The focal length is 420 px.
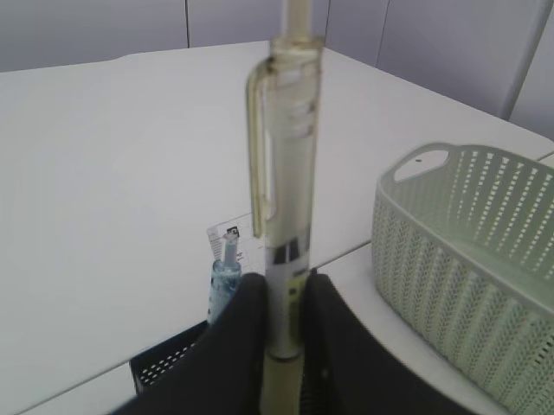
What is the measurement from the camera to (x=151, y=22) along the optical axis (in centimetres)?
87.6

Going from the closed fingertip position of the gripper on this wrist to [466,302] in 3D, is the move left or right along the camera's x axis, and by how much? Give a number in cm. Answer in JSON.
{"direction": "right", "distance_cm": 10.7}

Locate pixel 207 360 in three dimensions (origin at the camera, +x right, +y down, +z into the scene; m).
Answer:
(-0.013, 0.030, 0.077)

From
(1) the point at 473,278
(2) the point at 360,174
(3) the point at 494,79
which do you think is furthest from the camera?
(3) the point at 494,79

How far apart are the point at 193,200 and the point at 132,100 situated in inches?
10.78

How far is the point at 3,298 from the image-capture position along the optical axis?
0.307 meters

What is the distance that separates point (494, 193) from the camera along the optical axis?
36.7cm

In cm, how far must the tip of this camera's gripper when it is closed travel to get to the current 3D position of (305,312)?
1.2

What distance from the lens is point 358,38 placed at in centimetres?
102.3

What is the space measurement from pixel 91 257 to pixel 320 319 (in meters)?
0.303

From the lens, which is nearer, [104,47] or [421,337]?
[421,337]

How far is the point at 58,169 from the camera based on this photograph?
0.454 metres

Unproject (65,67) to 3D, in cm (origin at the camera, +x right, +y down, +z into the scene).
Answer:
(-35.3, -20.9, 71.5)

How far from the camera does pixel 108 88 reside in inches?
25.71

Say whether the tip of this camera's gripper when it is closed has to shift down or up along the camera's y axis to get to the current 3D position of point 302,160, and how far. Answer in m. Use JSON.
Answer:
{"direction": "up", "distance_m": 0.039}

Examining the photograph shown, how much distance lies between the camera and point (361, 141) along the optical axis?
1.850 feet

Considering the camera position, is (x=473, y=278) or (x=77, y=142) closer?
(x=473, y=278)

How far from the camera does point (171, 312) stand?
0.306m

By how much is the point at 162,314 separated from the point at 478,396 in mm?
214

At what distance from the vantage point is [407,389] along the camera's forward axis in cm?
6.8

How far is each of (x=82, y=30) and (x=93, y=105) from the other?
1.003ft

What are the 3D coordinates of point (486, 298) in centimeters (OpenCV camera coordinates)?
(11.4, 5.8, 23.5)

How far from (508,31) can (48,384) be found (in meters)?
0.750

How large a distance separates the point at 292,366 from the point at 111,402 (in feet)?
0.596

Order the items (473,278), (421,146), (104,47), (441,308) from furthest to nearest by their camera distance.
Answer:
(104,47) > (421,146) > (441,308) > (473,278)

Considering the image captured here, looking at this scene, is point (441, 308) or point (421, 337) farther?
point (421, 337)

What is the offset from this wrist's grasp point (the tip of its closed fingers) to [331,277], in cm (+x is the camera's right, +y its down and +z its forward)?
(4.1, 3.7, 22.6)
